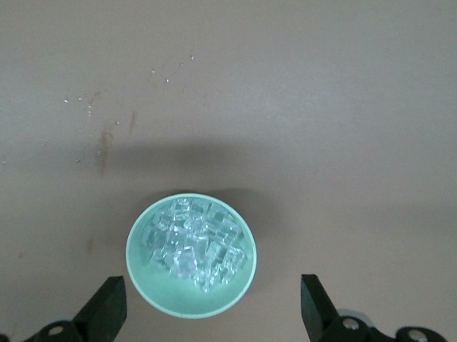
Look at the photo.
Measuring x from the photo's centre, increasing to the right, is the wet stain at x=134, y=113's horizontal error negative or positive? Negative.
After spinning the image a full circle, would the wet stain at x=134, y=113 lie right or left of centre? Left.
